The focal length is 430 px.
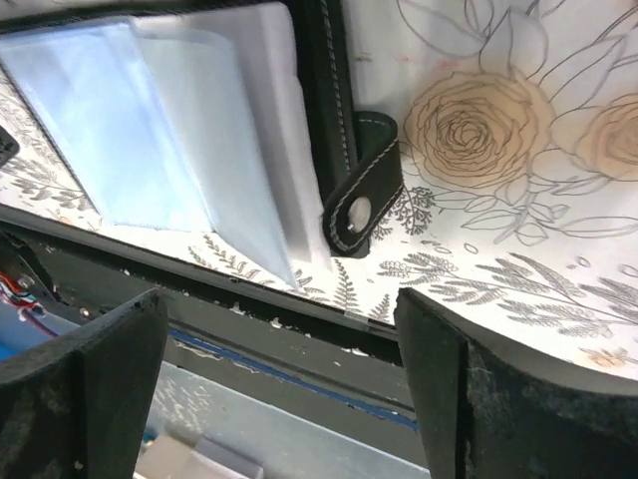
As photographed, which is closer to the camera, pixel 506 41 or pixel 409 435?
pixel 506 41

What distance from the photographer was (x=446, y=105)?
0.423ft

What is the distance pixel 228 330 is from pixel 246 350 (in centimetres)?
2.1

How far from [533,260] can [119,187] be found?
0.578 ft

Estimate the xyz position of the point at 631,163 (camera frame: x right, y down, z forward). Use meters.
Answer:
(0.083, -0.020, 0.122)

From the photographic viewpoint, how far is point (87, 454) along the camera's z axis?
0.09m

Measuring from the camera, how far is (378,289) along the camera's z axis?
19.8 cm

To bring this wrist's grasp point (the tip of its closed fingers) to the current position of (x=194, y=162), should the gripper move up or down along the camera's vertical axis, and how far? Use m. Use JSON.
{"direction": "up", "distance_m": 0.050}

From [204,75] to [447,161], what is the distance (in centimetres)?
8.1

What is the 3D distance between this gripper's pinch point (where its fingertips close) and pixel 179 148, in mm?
71

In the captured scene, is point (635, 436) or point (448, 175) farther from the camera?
point (448, 175)

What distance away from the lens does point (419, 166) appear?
146 mm

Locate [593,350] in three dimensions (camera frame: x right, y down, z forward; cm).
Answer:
(10.6, 4.3, 17.4)

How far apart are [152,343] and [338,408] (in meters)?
0.20

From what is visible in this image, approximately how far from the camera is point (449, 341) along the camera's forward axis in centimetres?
10.6

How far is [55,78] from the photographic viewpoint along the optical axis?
0.533 ft

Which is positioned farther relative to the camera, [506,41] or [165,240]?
[165,240]

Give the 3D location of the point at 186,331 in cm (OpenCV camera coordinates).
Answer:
(-9.9, 6.9, 31.3)

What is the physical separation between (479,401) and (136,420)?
0.09 metres

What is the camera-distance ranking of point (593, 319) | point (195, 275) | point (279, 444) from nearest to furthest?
point (593, 319)
point (195, 275)
point (279, 444)

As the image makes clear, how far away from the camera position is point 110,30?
5.61 inches

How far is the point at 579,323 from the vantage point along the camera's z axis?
0.17 m

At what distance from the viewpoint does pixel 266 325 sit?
259mm

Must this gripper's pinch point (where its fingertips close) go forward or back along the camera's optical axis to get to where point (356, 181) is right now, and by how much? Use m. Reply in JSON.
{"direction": "back", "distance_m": 0.032}

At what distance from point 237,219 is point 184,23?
2.76 inches

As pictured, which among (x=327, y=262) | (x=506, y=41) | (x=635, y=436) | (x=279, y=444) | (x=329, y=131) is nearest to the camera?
(x=635, y=436)

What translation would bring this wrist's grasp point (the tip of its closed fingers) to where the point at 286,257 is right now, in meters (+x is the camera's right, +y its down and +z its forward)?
(0.002, -0.013, 0.006)
